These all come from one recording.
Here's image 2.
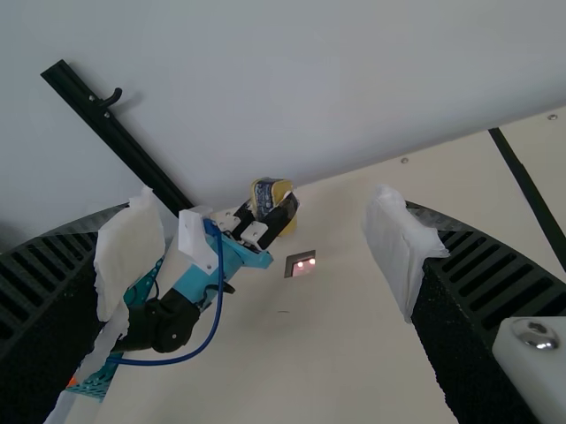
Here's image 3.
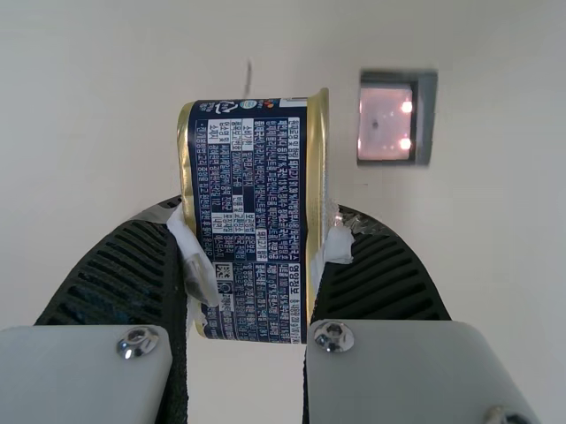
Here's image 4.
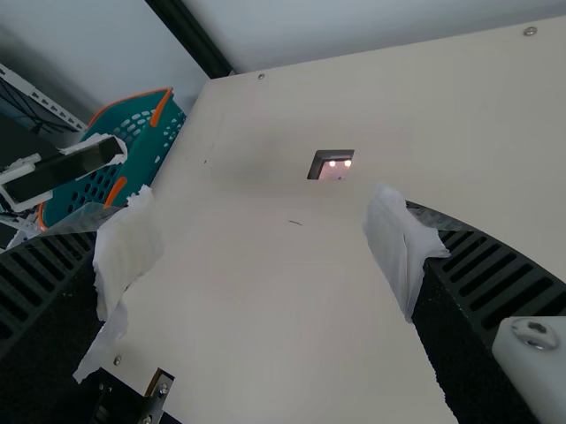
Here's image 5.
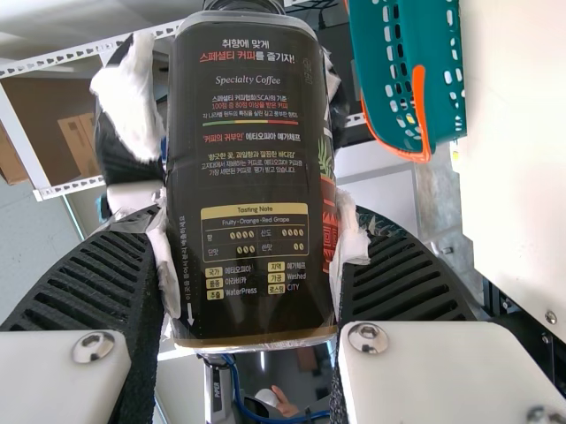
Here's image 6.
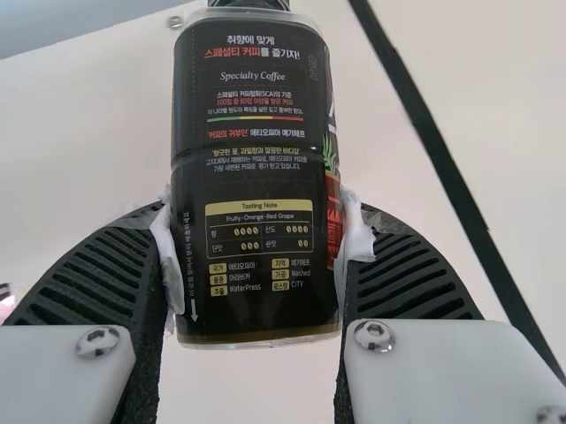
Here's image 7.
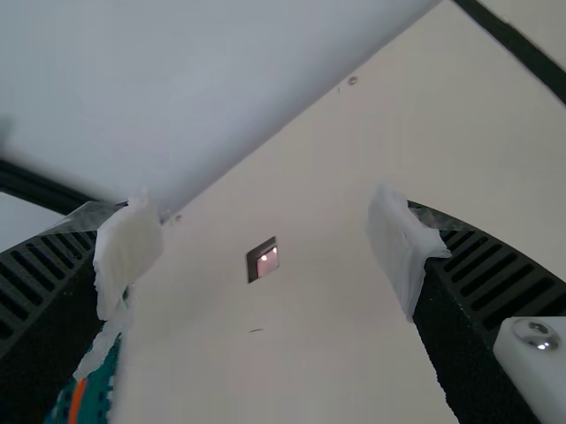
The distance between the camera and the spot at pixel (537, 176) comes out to 31 centimeters.
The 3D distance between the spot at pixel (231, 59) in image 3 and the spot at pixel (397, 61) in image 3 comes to 11 centimeters.
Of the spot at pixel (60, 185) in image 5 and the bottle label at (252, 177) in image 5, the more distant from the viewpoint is the spot at pixel (60, 185) in image 5.
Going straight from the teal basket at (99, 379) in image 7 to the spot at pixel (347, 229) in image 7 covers 53 centimeters.
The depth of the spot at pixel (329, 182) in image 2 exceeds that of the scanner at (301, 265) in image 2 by 12 centimeters.
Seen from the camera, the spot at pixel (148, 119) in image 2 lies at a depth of 79 centimeters.
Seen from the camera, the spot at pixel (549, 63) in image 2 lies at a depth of 62 centimeters.
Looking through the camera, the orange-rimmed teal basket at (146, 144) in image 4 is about 69 centimeters away.
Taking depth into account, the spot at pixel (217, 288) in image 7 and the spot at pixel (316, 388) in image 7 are 24 centimeters apart.
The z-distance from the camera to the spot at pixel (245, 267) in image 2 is 72 centimeters.
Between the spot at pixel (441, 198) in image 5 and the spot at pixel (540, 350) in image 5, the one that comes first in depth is the spot at pixel (540, 350) in image 5.
